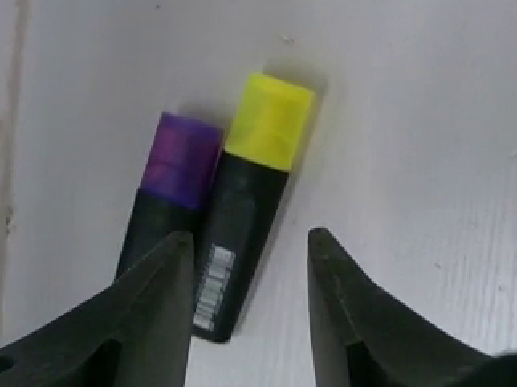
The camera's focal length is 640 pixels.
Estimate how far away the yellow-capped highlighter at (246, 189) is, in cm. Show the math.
Real size ≈ 10.2 cm
Endpoints: (199, 334), (283, 80)
Apparent size = √((283 − 199)² + (334 − 80)²) = 268 px
Distance = focal length × real size ÷ apparent size = 640 × 10.2 ÷ 268 = 24.4 cm
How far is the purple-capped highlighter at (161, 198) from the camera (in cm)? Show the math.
Real size ≈ 2.7 cm
Endpoints: (137, 191), (203, 211)
Apparent size = √((203 − 137)² + (211 − 191)²) = 69 px
Distance = focal length × real size ÷ apparent size = 640 × 2.7 ÷ 69 = 25.0 cm
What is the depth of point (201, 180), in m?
0.243
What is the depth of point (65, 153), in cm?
26.3
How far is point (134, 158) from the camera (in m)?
0.258
